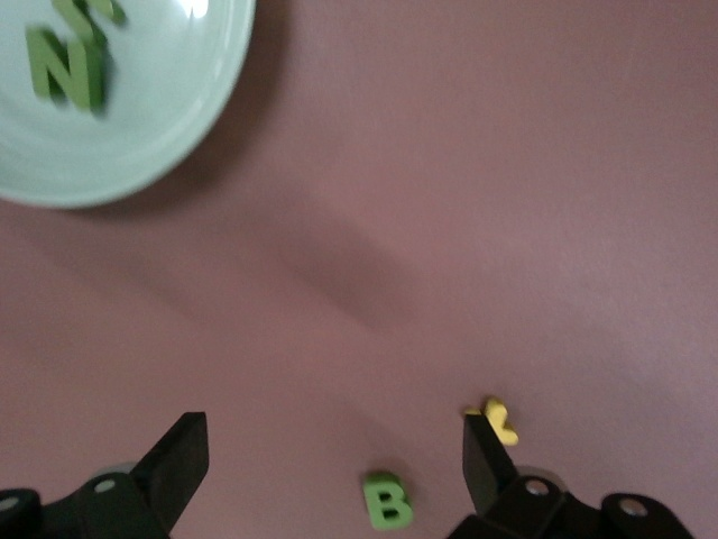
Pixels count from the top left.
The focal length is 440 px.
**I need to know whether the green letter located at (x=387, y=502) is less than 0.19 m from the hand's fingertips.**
yes

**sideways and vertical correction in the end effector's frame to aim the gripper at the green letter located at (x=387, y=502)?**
right 0.025 m; down 0.076 m

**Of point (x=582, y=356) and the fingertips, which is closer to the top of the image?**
point (x=582, y=356)

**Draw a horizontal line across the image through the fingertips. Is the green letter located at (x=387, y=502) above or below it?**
below

